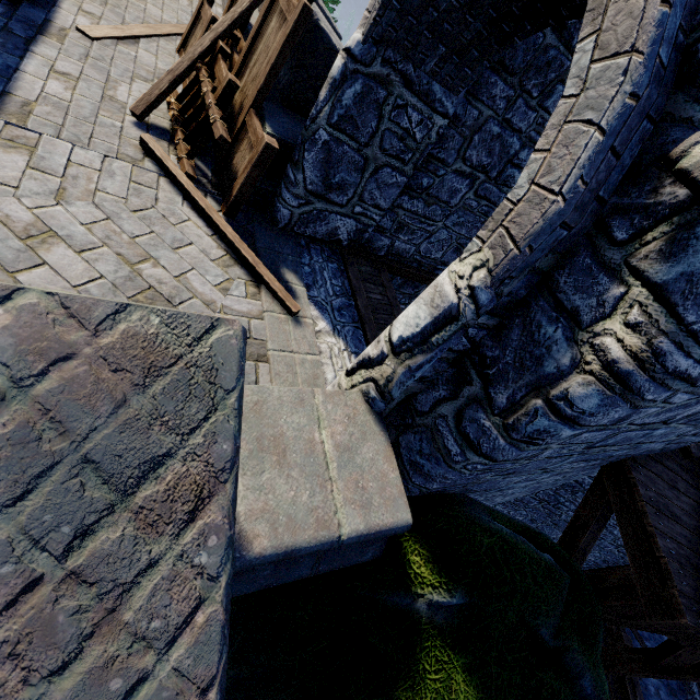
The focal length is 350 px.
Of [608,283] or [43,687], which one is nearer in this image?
[43,687]

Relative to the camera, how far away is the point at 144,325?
3.36 feet

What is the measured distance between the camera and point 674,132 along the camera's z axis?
1.49 m

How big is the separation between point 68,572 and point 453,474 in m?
2.13

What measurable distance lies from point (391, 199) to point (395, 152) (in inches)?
26.7

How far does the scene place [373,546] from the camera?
240cm

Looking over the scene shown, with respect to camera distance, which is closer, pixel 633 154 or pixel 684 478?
pixel 633 154

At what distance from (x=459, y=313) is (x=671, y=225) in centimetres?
95

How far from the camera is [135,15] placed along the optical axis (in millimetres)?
6293

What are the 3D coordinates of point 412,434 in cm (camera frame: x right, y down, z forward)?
(46, 63, 258)

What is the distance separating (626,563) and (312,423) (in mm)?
12951

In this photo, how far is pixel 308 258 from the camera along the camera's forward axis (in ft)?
16.7

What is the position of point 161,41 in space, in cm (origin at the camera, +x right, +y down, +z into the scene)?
(-338, -554, 627)

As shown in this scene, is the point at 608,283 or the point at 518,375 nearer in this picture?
the point at 608,283

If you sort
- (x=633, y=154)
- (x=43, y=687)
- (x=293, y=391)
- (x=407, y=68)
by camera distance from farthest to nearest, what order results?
(x=407, y=68), (x=293, y=391), (x=633, y=154), (x=43, y=687)

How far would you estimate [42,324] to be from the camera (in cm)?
90

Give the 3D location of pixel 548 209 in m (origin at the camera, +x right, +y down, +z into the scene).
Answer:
(0.93, -0.66, 1.64)

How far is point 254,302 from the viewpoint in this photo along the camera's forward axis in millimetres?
4027

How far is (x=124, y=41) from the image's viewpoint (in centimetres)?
567

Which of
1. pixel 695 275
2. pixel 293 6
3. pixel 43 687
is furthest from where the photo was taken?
pixel 293 6

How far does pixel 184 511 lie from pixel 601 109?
2197 millimetres

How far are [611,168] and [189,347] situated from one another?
1920 millimetres

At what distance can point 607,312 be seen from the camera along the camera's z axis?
1.62 m
